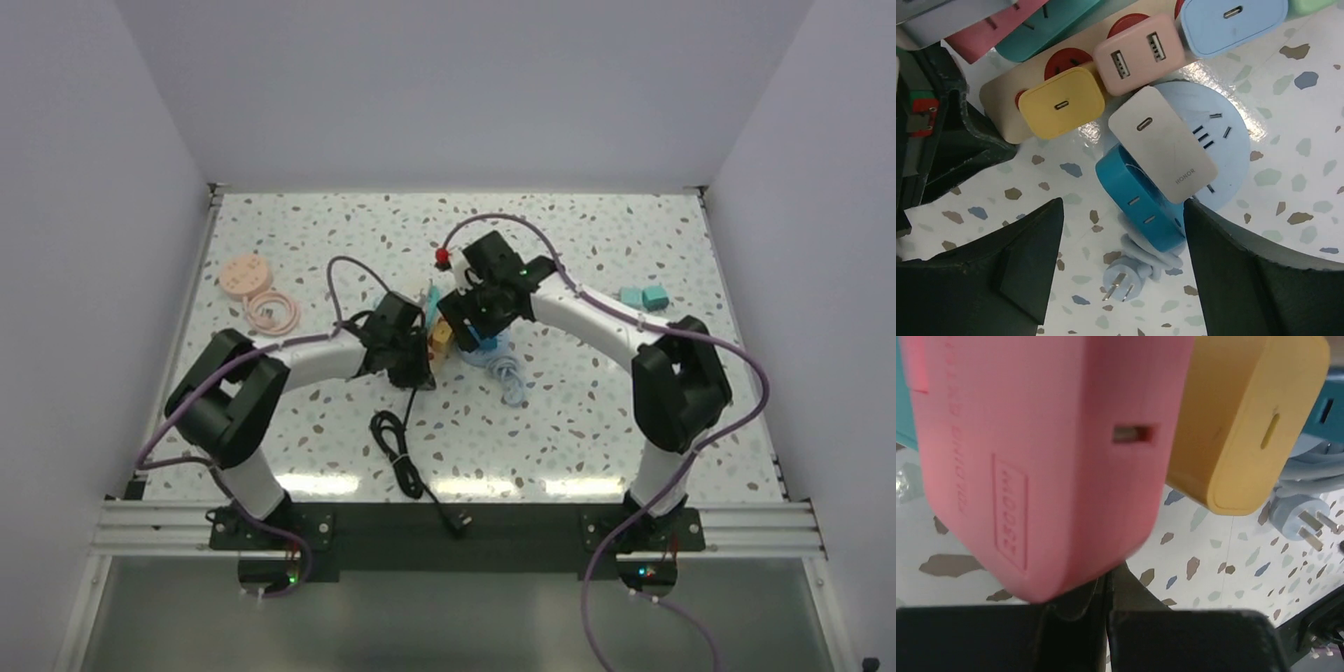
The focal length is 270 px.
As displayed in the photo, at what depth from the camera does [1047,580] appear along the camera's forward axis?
0.05 meters

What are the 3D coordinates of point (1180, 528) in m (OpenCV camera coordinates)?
(0.035, 0.014, 0.173)

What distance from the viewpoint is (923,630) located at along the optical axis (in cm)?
3.1

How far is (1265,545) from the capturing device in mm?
232

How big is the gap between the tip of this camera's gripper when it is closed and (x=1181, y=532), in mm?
52

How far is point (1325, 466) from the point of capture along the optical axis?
141 mm

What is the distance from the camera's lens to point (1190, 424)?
2.48 inches

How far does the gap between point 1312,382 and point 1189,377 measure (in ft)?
0.09

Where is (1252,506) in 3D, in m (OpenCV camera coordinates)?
(0.034, 0.000, 0.072)

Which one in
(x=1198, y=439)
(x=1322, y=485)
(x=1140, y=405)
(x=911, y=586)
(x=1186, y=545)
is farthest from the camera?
(x=1186, y=545)

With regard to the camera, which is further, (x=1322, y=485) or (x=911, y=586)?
(x=1322, y=485)

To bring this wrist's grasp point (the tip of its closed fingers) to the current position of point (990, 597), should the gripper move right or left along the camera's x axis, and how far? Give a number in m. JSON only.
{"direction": "left", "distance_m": 0.057}

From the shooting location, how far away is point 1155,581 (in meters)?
0.18

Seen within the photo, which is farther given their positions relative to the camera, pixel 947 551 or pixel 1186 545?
pixel 1186 545

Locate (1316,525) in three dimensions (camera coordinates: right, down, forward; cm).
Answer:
(12.8, 1.3, 18.0)

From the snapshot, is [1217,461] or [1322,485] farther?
[1322,485]

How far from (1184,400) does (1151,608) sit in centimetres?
5.2

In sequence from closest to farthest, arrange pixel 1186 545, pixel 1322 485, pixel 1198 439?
pixel 1198 439, pixel 1322 485, pixel 1186 545

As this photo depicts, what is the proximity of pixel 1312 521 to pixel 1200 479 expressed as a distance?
0.17 m

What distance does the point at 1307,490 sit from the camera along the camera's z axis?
6.07 inches

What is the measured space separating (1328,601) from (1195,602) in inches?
10.69

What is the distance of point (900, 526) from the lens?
0.331 ft

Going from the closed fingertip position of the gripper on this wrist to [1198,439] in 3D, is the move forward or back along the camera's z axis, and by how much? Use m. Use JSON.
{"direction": "back", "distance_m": 0.086}

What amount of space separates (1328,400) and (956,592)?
0.16m

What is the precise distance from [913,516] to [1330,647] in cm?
58.7

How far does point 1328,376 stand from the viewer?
80 mm

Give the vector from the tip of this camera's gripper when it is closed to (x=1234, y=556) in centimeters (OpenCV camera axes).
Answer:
(9.5, 1.5, 6.7)
